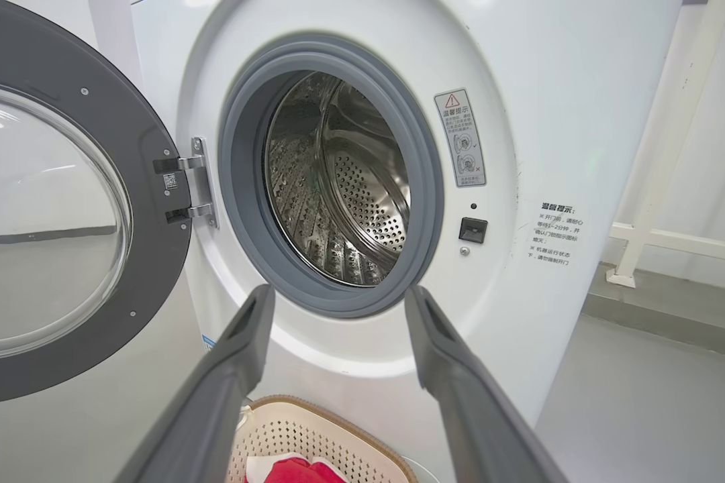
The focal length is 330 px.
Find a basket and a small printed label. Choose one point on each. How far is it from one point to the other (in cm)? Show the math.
Basket: at (286, 426), depth ≈ 54.8 cm
Small printed label: at (453, 102), depth ≈ 27.3 cm
Gap across the image ≈ 44.1 cm
Depth gap = 54.8 - 27.3 = 27.5 cm
Distance = √(gap across the image² + depth gap²) = √(44.1² + 27.5²) = 52.0 cm
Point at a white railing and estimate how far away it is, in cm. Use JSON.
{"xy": [641, 235], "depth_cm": 92.5}
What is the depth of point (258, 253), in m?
0.511
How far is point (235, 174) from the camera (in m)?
0.483
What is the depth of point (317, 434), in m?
0.523
